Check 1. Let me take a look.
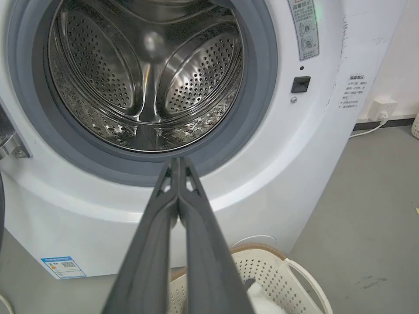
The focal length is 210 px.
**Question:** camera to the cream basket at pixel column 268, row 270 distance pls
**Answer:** 49.2 centimeters.

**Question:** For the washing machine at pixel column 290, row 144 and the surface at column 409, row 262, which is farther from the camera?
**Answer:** The surface at column 409, row 262.

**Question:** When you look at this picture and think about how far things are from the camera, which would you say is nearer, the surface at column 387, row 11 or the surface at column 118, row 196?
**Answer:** The surface at column 387, row 11.

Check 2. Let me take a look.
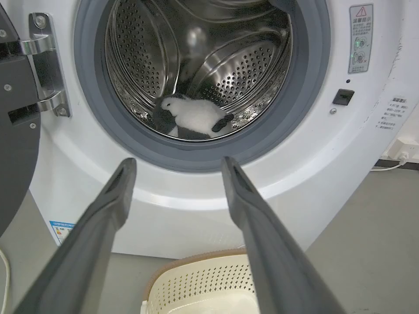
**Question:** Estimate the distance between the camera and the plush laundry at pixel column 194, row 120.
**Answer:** 52.0 centimeters.

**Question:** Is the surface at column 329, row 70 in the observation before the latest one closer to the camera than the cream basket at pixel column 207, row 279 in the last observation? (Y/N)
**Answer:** Y.

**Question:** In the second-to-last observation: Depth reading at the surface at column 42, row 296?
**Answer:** 48.7 centimeters.

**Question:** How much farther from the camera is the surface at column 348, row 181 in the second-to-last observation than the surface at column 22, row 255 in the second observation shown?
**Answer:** 34.9 centimeters.

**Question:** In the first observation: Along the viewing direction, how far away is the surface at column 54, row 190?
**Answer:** 33.4 centimeters.

